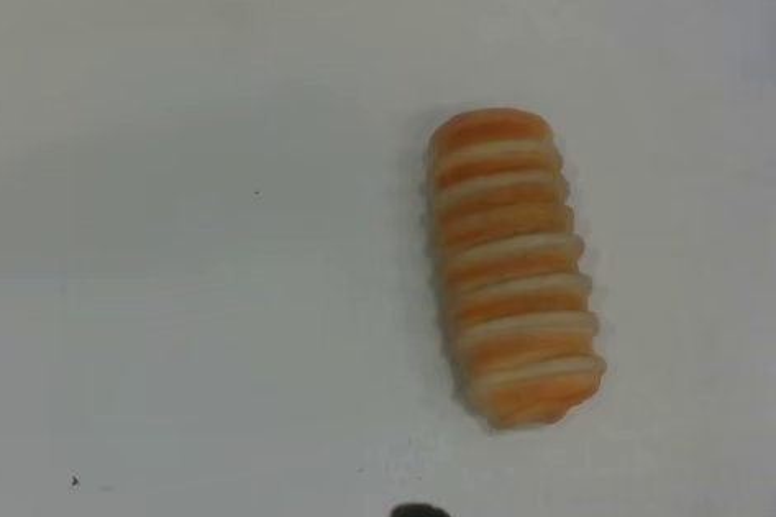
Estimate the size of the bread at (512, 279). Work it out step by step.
Actual size ≈ 14.3 cm
Opposite edges: (483, 111), (538, 423)
Apparent size = √((538 - 483)² + (423 - 111)²) = 317 px
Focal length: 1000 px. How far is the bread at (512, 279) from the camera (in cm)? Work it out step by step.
Depth = focal length · actual size / apparent size = 1000 · 14.3 / 317 = 45.1 cm
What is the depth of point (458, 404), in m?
0.459
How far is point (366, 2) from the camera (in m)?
0.514
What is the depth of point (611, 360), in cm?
46.0
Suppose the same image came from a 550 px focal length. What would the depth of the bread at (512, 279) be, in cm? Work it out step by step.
Depth = focal length · actual size / apparent size = 550 · 14.3 / 317 = 24.8 cm
